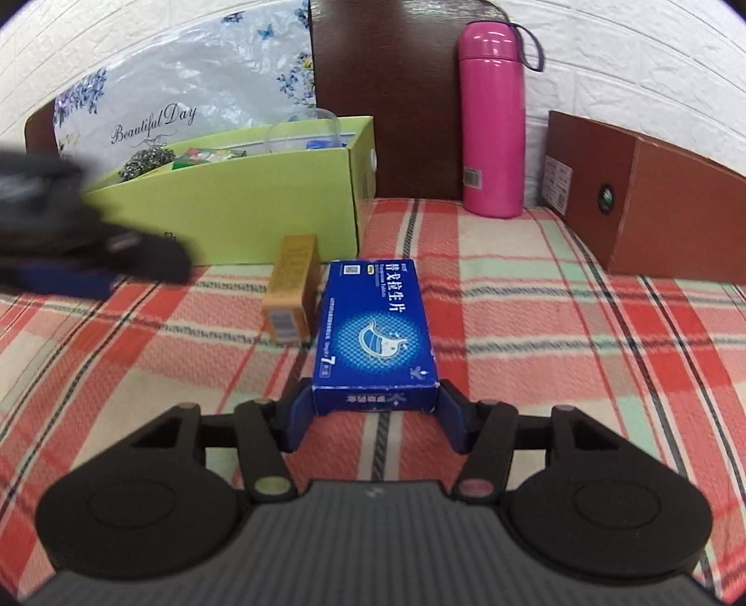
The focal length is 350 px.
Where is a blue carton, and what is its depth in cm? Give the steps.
Position in the image: (374, 354)
Opposite edges: (318, 338), (428, 335)
Size in the image = sqrt((428 - 318)**2 + (338 - 335)**2) = 110 px
Actual size ~ 4.9 cm
Distance = focal length * actual size / size in the image = 350 * 4.9 / 110 = 15.6 cm
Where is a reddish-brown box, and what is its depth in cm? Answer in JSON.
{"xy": [651, 207], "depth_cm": 19.1}
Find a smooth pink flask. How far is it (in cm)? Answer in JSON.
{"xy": [490, 47], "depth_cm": 23.7}
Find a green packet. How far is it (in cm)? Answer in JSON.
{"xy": [195, 156], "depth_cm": 27.6}
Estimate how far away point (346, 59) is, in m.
0.305
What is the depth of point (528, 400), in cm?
15.8
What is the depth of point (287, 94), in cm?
33.1
